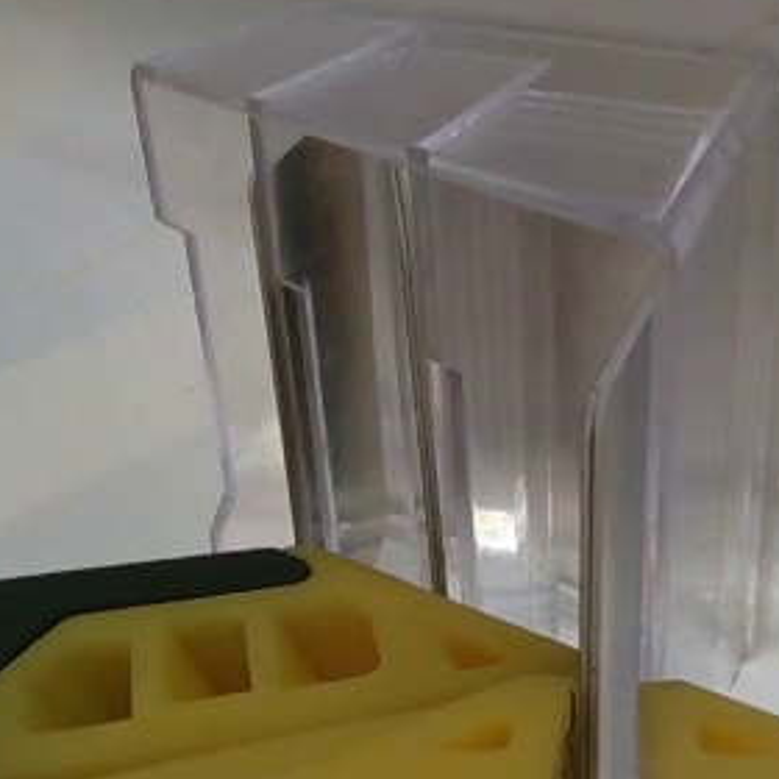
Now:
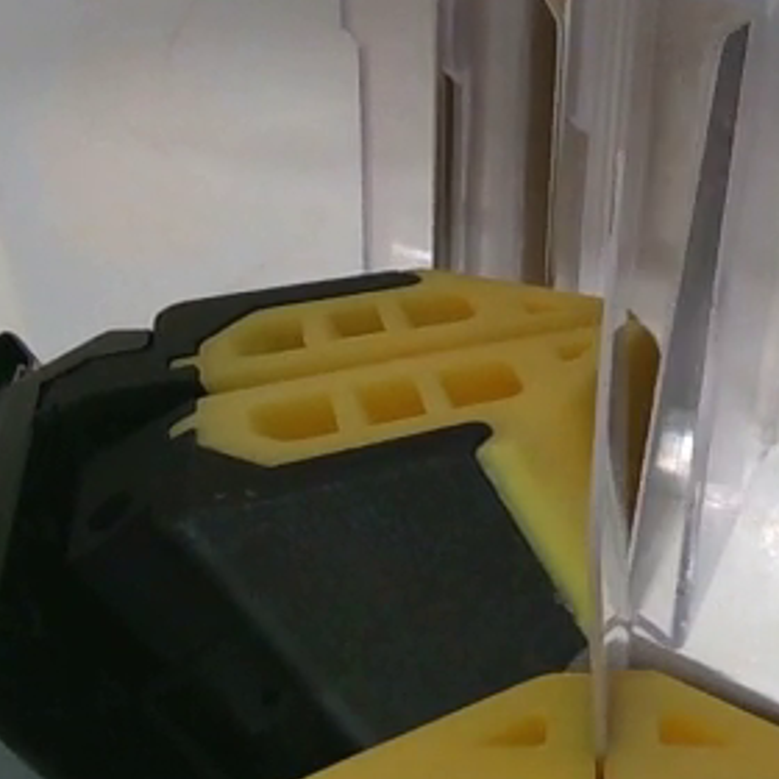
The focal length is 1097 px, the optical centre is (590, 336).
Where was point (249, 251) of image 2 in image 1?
[66, 244]
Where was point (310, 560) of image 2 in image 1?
out of view
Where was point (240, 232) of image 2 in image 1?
[56, 220]
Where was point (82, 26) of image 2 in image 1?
out of view
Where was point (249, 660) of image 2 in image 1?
out of view
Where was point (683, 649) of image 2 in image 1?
out of view
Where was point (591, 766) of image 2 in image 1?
on the gripper
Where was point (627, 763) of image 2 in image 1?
on the gripper
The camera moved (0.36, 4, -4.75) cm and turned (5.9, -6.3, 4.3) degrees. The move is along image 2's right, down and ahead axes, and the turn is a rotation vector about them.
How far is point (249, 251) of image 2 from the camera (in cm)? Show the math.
In image 1: (66, 244)
Lens distortion: small
Without the rotation = (66, 244) rotated by (-5.9, 6.3, -4.3) degrees = (207, 392)
Shift in y = 392 - 251 = 141 px
Pixels from centre = 392 - 336 = 56 px
Depth = (focal length × move down - pixels from centre × move ahead) / shift = (1097 × 4 - 56 × (-4.75)) / 141 = (4388 - (-266)) / 141 = 4654 / 141 = 33.0 cm
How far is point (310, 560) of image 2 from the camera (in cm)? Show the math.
In image 1: out of view, so can't triangulate
Depth ≈ 12.3 cm
